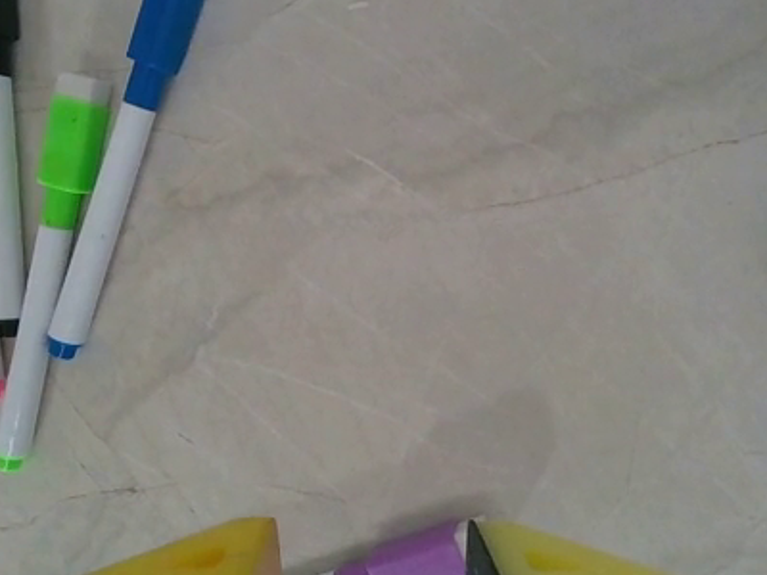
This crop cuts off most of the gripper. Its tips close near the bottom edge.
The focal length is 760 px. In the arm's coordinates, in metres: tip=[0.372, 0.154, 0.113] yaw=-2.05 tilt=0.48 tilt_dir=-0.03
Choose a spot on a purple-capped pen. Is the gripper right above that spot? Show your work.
Purple-capped pen: pixel (401, 566)
Going straight down, the gripper lands at: (460, 402)
Offset right in the picture ≈ -0.014 m
Offset up in the picture ≈ -0.041 m
Picture right, in the arm's axes = (cos(yaw), sin(yaw)) = (cos(-2.05), sin(-2.05)) = (-0.461, -0.887)
Picture up, in the arm's axes = (-sin(yaw), cos(yaw)) = (0.887, -0.461)
Move = offset right × picture right + offset up × picture up = -0.014 × (-0.461, -0.887) + (-0.041) × (0.887, -0.461) = (-0.030, 0.031) m
Goal = tip + move = (0.372, 0.154) + (-0.030, 0.031) = (0.342, 0.185) m
Length of the move = √((-0.030)² + 0.031²) = 0.043 m
Lined up (within 0.02 m)? 0.043 ≥ 0.02, so no
